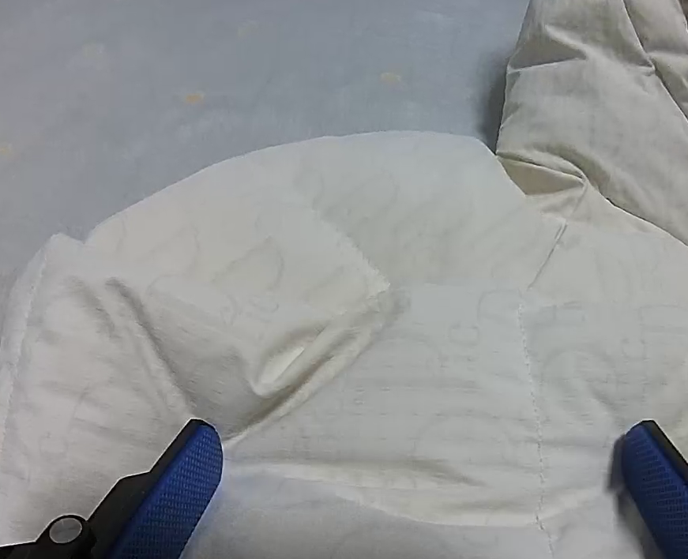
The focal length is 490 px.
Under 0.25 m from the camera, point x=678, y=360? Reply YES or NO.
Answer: YES
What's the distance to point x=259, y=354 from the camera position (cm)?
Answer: 11.6 cm
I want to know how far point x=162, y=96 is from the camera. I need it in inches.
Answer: 10.0 in
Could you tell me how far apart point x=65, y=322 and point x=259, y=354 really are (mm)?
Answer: 55 mm
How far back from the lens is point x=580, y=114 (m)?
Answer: 0.185 m
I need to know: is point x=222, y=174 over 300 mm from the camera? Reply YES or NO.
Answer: NO
